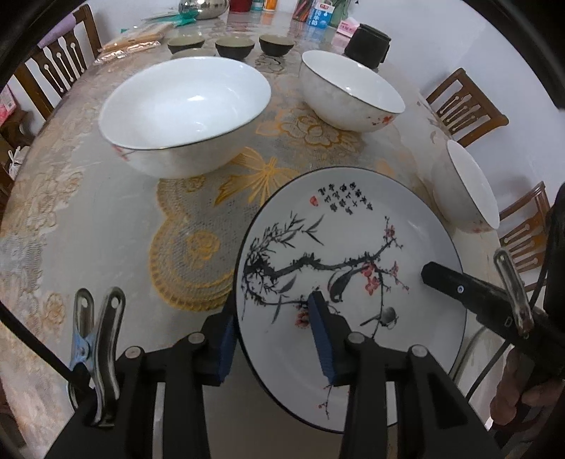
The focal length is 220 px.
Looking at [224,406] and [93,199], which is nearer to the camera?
[224,406]

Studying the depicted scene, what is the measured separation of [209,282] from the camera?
0.452ft

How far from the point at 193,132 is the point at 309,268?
15.1 centimetres

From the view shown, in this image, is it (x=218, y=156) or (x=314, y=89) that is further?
(x=314, y=89)

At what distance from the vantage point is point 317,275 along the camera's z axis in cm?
13.3

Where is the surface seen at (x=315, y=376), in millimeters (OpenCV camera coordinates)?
(24, 79, 106)

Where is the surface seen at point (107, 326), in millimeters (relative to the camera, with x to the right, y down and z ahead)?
(-58, 30, 55)

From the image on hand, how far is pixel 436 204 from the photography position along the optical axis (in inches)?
8.46

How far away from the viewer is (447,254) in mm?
131

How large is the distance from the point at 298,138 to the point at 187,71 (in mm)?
129

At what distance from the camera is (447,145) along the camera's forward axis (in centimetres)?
17.2

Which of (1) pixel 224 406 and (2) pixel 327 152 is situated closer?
(1) pixel 224 406

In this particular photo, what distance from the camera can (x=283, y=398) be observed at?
8.1 centimetres

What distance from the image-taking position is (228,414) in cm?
10.9

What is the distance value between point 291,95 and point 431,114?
395 mm

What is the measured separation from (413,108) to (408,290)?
16.55 inches

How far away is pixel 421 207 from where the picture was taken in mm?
140

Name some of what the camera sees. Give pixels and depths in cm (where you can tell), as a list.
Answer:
- large white bowl (184, 109): 15.9 cm
- black container (367, 46)
- round painted plate (353, 247): 14.3 cm
- medium bowl (353, 95)
- small bowl (466, 187)
- round table (88, 219): 13.0 cm
